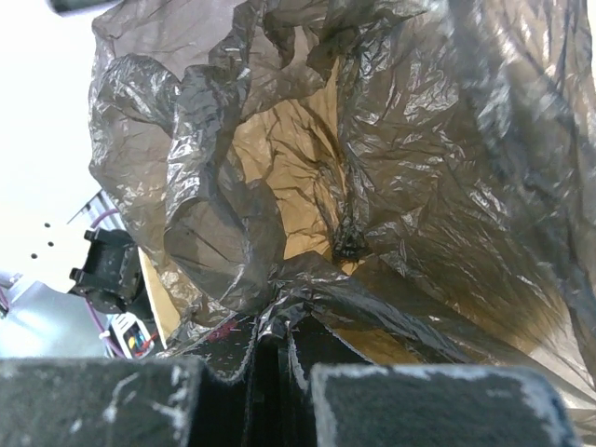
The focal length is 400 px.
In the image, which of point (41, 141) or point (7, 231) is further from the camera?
point (41, 141)

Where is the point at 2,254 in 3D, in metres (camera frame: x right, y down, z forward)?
(-0.298, 0.031, 0.392)

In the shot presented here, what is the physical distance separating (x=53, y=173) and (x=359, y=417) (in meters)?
0.786

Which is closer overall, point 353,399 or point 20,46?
point 353,399

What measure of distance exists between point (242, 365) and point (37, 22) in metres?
0.682

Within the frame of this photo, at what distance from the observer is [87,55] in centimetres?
61.9

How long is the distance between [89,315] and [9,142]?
11.79 inches

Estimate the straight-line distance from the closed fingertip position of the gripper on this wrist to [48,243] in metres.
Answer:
0.369

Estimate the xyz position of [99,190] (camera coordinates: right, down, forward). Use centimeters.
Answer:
(-37.7, -6.2, 75.0)

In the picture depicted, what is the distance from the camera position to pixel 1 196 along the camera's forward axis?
649 millimetres

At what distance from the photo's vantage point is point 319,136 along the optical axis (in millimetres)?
213

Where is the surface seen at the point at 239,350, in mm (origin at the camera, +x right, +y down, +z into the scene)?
(-12, 25, 80)

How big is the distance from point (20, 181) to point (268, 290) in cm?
71.0

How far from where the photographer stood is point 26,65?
577 millimetres

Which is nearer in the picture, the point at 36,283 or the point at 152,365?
the point at 152,365

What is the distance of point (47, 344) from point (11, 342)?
9.5 cm

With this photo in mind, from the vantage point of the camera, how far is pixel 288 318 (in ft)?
0.332

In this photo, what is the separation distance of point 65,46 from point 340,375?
72.0 centimetres

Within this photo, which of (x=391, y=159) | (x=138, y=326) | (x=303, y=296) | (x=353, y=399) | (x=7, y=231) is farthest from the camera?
(x=138, y=326)

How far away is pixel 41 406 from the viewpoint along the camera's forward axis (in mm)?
30

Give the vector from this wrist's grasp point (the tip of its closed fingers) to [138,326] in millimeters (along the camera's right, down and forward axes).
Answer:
(-216, 123, 408)

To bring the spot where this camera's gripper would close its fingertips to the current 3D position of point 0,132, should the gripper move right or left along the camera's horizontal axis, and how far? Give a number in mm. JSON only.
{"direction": "left", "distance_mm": 450}

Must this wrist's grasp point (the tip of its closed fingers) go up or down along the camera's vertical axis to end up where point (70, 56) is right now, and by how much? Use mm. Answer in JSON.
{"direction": "up", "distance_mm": 278}

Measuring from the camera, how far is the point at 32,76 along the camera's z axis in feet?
1.930

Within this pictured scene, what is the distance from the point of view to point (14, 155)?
630mm

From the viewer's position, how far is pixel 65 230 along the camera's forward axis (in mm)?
431

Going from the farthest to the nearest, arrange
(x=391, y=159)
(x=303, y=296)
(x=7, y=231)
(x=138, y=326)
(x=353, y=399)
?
1. (x=138, y=326)
2. (x=7, y=231)
3. (x=391, y=159)
4. (x=303, y=296)
5. (x=353, y=399)
